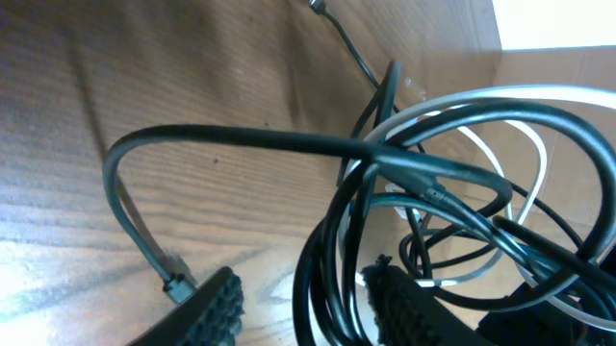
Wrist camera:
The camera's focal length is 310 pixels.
When you look at this picture and think about how far things are from the camera, which would you say is nearer, the surface at <36, 270> or the surface at <256, 234>? Answer: The surface at <36, 270> is closer.
When you look at this picture and think about how far things are from the camera, which would you say is nearer, the surface at <596, 179> or the surface at <220, 92>? Answer: The surface at <220, 92> is closer.
When you look at this picture and think about how far things are from the camera, which would you say is nearer, the surface at <195, 91> or the surface at <299, 39>? Answer: The surface at <195, 91> is closer.
If I'm looking through this camera, how far away is the surface at <241, 57> in inches? Answer: That's 8.2in.
Distance of the surface at <256, 234> relative to the surface at <195, 91> in inches? Answer: It comes to 4.8in.
